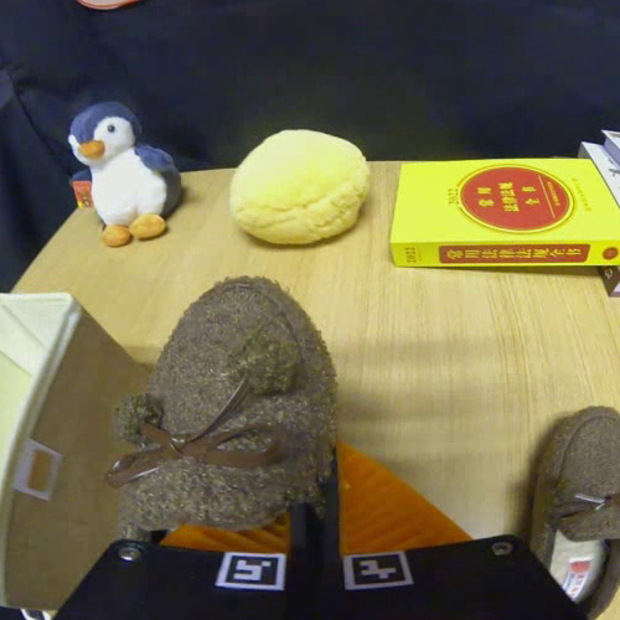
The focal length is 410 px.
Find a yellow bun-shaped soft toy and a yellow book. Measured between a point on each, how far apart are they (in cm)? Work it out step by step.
Yellow bun-shaped soft toy: at (298, 187), depth ~ 42.0 cm
Yellow book: at (490, 212), depth ~ 40.0 cm
Gap across the image ~ 20.6 cm
Depth gap = 42.0 - 40.0 = 2.0 cm
Distance = sqrt(gap across the image**2 + depth gap**2) = sqrt(20.6**2 + 2.0**2) = 20.7 cm
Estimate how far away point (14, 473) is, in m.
0.15
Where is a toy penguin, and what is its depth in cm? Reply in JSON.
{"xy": [133, 169], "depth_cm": 49.6}
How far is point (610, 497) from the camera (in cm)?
17.0
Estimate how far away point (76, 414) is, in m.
0.21
